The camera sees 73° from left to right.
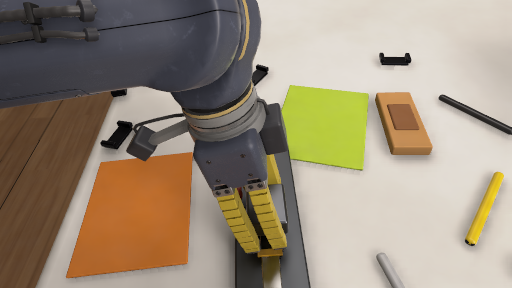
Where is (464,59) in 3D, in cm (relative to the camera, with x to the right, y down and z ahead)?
(40.1, -16.2, 66.1)

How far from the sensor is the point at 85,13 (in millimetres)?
201

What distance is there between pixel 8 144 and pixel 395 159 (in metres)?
1.829

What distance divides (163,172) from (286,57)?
360 millimetres

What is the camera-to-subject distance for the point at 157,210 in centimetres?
45.0

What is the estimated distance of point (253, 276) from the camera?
37.0 cm

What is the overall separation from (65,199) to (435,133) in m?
1.395

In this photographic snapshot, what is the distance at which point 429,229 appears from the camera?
41.2cm

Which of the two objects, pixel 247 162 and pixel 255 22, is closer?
pixel 255 22

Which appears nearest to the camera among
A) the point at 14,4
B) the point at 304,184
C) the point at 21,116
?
the point at 14,4

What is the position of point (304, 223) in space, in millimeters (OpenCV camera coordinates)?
(60, 99, 428)

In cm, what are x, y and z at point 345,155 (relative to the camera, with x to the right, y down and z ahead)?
(13.0, 1.7, 49.9)

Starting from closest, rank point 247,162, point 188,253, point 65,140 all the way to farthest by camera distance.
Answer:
point 247,162 → point 188,253 → point 65,140

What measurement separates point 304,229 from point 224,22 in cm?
28.9

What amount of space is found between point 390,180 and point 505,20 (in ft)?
1.870

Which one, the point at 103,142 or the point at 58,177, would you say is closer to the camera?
the point at 103,142

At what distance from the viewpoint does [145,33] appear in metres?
0.212

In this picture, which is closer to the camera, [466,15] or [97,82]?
[97,82]

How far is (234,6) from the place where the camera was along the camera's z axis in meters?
0.219

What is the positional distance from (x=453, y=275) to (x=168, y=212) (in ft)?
1.114

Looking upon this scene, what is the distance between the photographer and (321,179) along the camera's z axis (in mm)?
475

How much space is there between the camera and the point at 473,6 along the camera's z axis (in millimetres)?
816

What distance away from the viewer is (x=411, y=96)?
1.854 ft
